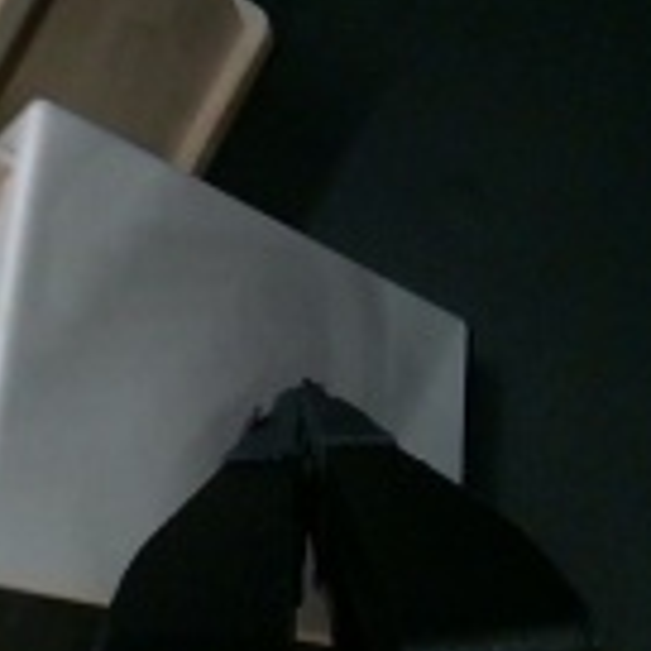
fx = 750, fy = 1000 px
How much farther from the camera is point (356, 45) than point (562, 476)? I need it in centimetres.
5.1
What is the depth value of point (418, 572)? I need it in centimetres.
8.4
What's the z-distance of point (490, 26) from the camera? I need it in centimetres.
25.4
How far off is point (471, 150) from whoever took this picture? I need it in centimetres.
24.5
